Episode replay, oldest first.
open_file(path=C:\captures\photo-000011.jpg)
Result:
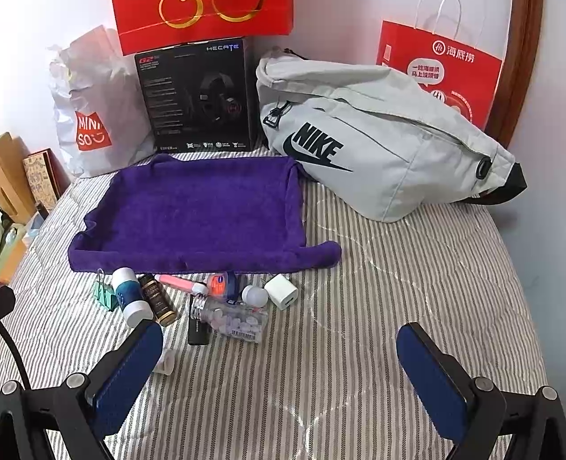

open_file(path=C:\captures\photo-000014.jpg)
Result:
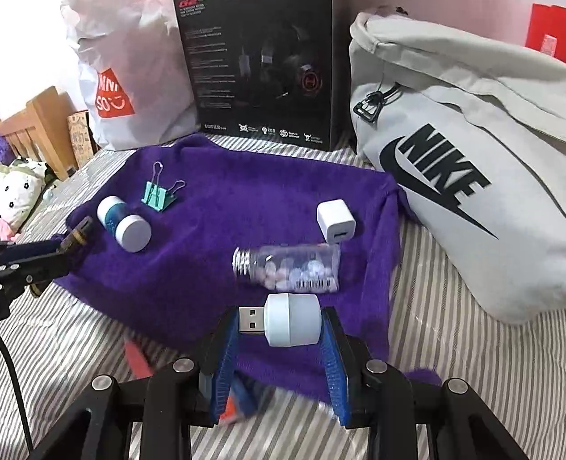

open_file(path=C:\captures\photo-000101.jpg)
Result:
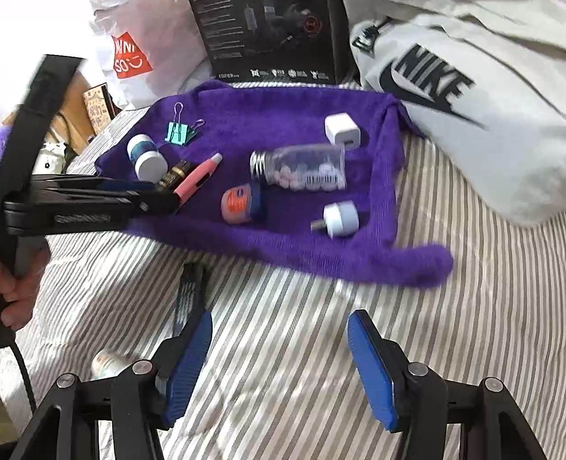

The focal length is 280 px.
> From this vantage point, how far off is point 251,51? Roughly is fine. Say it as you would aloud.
Fourteen inches
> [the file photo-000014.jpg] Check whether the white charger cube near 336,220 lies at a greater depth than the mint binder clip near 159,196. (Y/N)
N
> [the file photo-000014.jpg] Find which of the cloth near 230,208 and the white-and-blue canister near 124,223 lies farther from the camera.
The cloth
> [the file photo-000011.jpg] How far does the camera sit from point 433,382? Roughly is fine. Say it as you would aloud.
Three inches
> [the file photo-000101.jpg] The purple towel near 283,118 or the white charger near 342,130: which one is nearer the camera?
The white charger
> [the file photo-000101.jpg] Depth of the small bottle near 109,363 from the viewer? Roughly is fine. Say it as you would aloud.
Six inches
